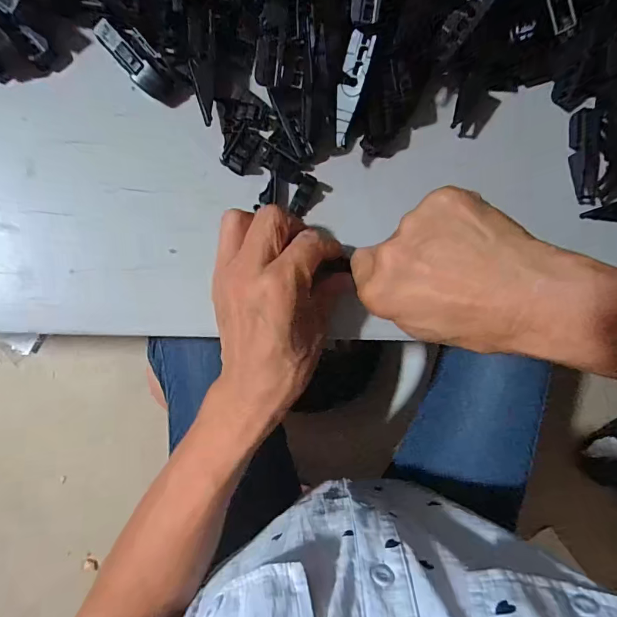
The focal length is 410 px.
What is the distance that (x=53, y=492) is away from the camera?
761 millimetres

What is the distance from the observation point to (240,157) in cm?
26.7

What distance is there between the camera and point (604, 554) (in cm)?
33.4

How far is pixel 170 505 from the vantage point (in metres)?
0.26

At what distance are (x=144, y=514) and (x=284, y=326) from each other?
164 millimetres

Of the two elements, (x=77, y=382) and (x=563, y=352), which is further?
(x=77, y=382)

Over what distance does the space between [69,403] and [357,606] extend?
75.3 centimetres

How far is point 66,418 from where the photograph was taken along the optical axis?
2.568 ft

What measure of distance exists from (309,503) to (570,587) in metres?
0.18

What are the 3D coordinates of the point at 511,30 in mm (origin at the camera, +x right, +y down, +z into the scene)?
(141, -194, 282)

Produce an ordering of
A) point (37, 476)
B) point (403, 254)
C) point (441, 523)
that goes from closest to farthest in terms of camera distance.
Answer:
point (403, 254) → point (441, 523) → point (37, 476)

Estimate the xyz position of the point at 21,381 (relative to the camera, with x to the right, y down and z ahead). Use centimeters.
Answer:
(-53.9, 13.7, 76.1)

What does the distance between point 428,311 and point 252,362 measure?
0.332ft

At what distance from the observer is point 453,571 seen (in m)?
0.23

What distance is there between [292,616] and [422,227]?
0.21m

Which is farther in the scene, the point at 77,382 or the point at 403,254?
the point at 77,382

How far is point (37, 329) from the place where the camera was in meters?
0.28

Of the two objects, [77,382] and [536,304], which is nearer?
[536,304]

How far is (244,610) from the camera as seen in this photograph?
0.21 m

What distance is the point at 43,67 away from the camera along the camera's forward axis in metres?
0.26

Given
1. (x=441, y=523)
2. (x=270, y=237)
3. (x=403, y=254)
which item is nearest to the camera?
(x=403, y=254)

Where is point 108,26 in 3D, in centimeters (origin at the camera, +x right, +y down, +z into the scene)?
(-12.5, -17.6, 25.2)

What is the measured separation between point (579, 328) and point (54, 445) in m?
0.88
